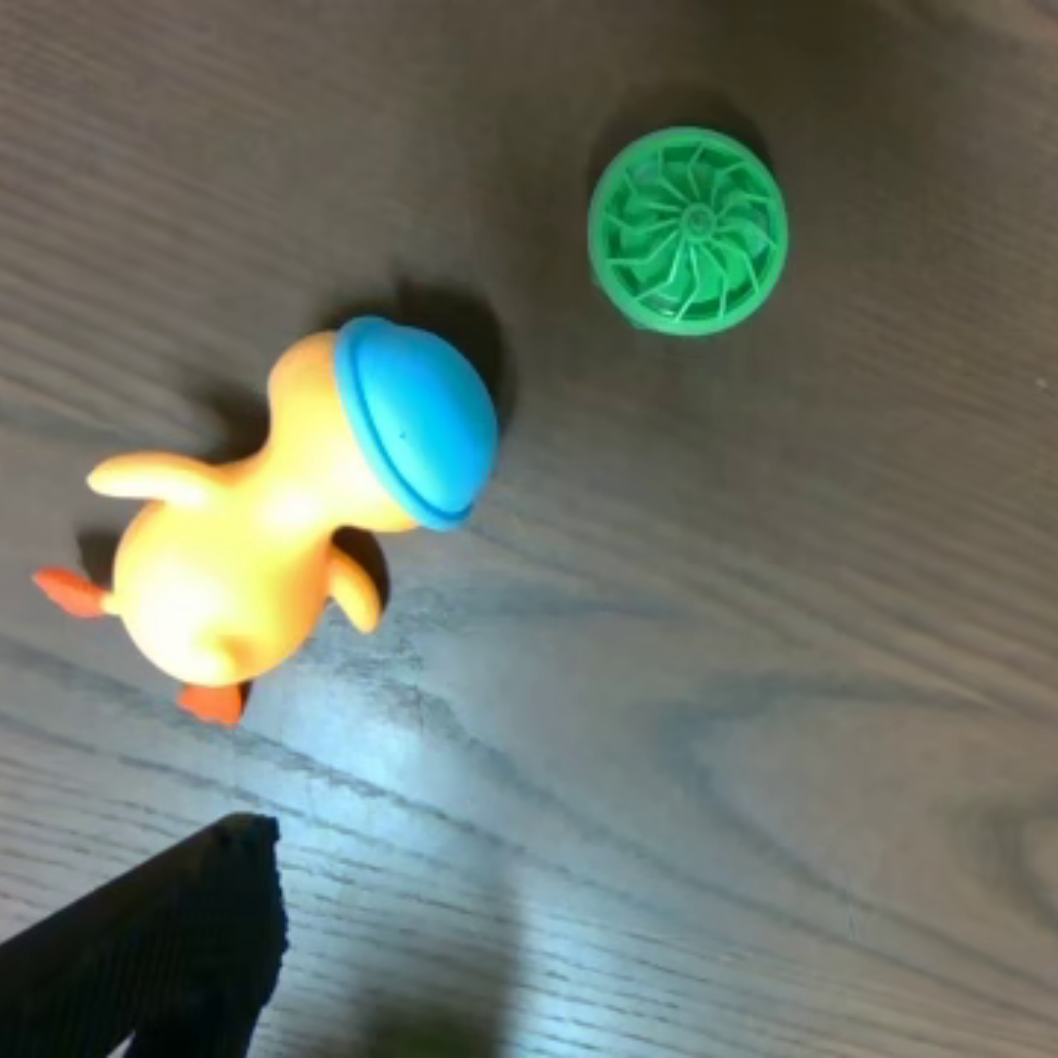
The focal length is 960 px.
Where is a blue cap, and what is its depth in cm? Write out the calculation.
Position in the image: (412, 392)
Edges: (383, 320), (466, 518)
Apparent size = sqrt((466 - 383)^2 + (518 - 320)^2) = 215 px
Actual size ≈ 5.0 cm
Depth = focal length * actual size / apparent size = 960 * 5.0 / 215 = 22.3 cm
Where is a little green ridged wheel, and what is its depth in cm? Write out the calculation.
Position in the image: (689, 218)
Edges: (687, 127), (687, 333)
Apparent size = 333 - 127 = 206 px
Actual size ≈ 5.1 cm
Depth = focal length * actual size / apparent size = 960 * 5.1 / 206 = 23.8 cm
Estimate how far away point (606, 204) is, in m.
0.24
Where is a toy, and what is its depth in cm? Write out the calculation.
Position in the image: (374, 459)
Edges: (124, 622), (480, 382)
Apparent size = sqrt((480 - 124)^2 + (622 - 382)^2) = 429 px
Actual size ≈ 9.9 cm
Depth = focal length * actual size / apparent size = 960 * 9.9 / 429 = 22.2 cm
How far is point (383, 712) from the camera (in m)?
0.27
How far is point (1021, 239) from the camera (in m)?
0.28
